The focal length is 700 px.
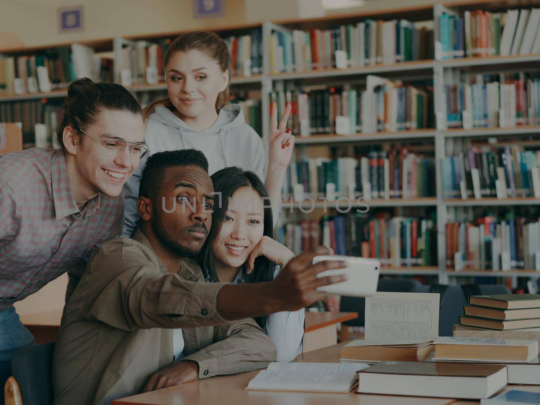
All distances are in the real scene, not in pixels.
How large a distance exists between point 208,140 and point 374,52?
2.26 meters

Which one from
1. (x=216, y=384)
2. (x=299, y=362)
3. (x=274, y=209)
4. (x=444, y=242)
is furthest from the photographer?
(x=444, y=242)

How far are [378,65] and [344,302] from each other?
5.22 ft

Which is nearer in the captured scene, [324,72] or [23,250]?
[23,250]

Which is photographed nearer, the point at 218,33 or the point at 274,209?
the point at 274,209

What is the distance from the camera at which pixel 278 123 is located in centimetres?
460

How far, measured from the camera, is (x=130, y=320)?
1.41 metres

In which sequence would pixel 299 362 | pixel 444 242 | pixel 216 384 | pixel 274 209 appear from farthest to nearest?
pixel 444 242
pixel 274 209
pixel 299 362
pixel 216 384

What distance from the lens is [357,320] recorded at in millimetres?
3928

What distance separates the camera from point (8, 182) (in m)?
1.70

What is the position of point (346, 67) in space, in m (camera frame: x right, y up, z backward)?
(0.51, 0.90, -4.66)

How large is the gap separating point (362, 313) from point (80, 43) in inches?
122

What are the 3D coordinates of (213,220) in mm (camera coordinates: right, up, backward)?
(-158, -51, -1947)

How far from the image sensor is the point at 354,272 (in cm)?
122

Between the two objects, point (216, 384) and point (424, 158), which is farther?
point (424, 158)

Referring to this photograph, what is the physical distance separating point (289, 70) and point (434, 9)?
103 cm

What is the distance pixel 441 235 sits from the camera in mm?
4392

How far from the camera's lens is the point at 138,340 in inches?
60.0

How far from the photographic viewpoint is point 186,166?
183cm

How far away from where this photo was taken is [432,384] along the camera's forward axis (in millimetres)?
1338

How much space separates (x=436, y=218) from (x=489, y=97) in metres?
0.83

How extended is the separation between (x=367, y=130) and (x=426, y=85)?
0.55 meters

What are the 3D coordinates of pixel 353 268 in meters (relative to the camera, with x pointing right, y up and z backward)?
(0.15, -0.12, -1.22)
